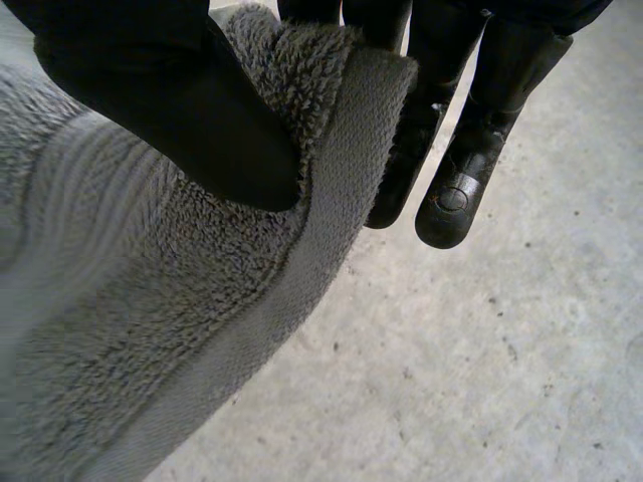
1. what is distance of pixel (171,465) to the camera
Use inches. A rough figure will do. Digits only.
18
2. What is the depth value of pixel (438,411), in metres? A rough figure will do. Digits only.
0.54
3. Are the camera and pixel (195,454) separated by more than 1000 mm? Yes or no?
No.
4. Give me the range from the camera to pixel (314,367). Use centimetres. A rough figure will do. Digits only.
53
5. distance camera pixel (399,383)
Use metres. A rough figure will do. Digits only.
0.54
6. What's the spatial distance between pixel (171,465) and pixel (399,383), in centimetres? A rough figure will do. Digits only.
30
